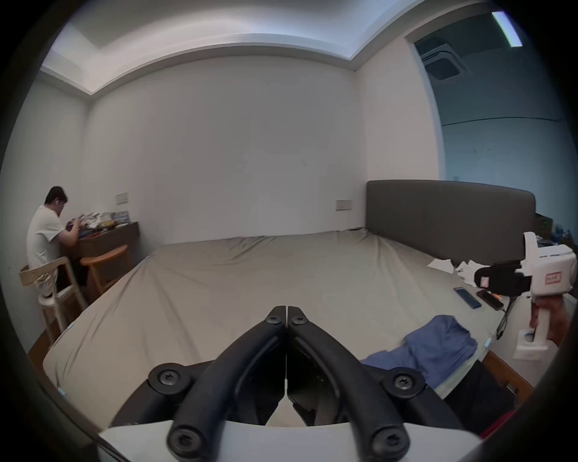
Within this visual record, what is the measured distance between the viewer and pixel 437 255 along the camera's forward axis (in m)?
0.83

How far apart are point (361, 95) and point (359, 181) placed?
995mm

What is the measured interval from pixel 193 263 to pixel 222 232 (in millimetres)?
516

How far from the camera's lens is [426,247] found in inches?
36.39

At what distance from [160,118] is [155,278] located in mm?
1403

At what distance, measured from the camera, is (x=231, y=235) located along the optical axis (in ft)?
4.75

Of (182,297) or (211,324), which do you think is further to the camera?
(182,297)

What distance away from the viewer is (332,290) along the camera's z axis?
26.62 inches

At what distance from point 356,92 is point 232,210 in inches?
71.44

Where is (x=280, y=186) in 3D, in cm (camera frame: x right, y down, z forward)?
(-8.0, -39.8, 144.4)

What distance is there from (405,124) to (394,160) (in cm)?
32.9

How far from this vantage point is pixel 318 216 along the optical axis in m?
1.58

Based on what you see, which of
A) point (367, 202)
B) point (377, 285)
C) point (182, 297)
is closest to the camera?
point (182, 297)

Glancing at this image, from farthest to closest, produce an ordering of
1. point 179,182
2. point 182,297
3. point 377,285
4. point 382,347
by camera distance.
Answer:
point 179,182, point 377,285, point 182,297, point 382,347

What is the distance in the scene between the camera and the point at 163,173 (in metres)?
1.18

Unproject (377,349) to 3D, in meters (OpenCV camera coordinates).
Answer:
(0.240, 0.321, 0.357)

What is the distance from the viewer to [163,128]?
1.08m

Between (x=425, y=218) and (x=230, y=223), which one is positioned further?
(x=230, y=223)

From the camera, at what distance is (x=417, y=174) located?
999 mm

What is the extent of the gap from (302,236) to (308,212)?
23.7 centimetres

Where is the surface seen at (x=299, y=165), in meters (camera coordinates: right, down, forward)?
(0.094, -0.584, 1.439)

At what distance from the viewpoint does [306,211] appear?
1545 millimetres

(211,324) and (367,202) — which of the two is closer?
(211,324)
